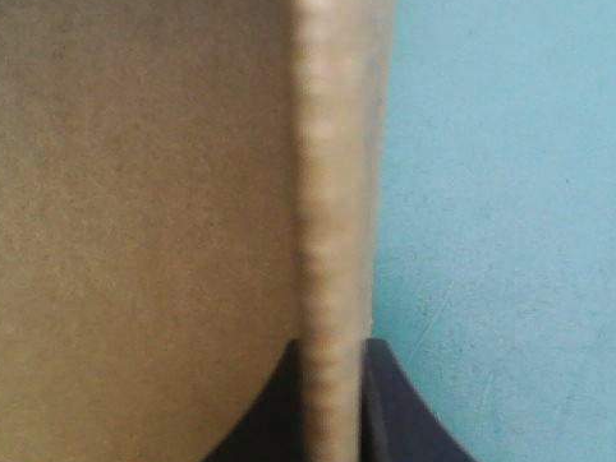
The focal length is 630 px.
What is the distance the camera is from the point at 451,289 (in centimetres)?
37.3

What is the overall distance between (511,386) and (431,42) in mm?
228

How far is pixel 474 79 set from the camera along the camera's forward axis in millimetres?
410

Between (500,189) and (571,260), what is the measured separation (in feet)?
0.194

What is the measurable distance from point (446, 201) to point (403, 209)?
27 millimetres

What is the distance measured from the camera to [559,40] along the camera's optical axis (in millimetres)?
408

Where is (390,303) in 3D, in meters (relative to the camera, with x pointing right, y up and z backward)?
(0.049, -0.043, -0.377)

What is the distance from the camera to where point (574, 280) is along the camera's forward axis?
362 mm

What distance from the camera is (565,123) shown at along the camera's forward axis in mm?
390

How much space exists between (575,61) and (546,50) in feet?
0.065

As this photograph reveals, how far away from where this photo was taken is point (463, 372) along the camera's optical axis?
0.358 meters

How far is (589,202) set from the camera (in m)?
0.373

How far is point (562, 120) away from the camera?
0.391 metres

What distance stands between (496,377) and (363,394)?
282 millimetres

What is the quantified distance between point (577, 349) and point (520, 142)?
12.9 centimetres

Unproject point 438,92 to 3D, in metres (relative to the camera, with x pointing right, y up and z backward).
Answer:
(0.086, 0.091, -0.412)

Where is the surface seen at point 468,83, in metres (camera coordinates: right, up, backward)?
(0.105, 0.097, -0.410)

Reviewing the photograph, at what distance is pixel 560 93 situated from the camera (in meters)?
0.397
